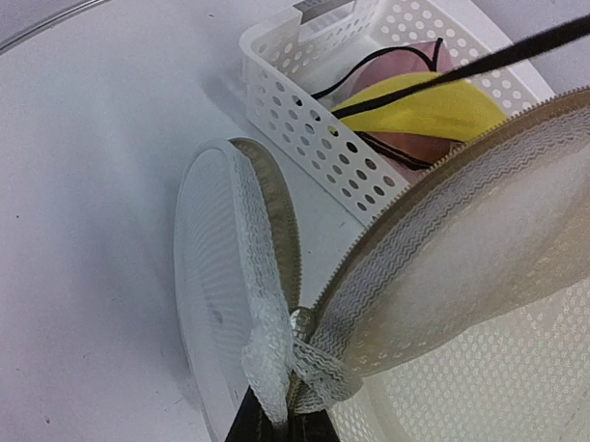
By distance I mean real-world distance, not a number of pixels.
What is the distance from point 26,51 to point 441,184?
16.02 inches

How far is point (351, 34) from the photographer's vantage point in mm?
292

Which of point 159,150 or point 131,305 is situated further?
point 159,150

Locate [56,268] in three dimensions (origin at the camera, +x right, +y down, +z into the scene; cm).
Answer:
(-17.2, 3.5, 19.4)

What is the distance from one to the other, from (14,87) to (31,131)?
2.93 inches

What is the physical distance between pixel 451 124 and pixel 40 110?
1.143 feet

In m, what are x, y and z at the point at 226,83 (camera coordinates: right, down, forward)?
(-0.060, -0.122, 0.270)

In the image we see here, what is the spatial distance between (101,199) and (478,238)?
238mm

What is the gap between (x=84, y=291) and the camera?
0.20 m

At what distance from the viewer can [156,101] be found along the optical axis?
0.25 meters

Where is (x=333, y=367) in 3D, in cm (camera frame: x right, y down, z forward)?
(0.9, 3.4, 7.2)

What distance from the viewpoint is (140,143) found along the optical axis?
0.778 feet

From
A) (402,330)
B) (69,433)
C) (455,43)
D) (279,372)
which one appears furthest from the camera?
(455,43)

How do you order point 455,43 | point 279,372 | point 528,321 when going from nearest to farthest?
1. point 279,372
2. point 528,321
3. point 455,43

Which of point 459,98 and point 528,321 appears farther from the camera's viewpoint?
point 459,98

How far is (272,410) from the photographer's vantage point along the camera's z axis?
64 mm

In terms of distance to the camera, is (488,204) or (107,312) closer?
(488,204)

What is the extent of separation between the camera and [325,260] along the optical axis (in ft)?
0.78

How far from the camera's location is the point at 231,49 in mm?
285

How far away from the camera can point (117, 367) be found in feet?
0.61

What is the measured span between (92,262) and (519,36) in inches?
27.77

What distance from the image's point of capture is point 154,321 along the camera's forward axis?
20.0cm

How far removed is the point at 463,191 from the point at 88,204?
0.790 feet
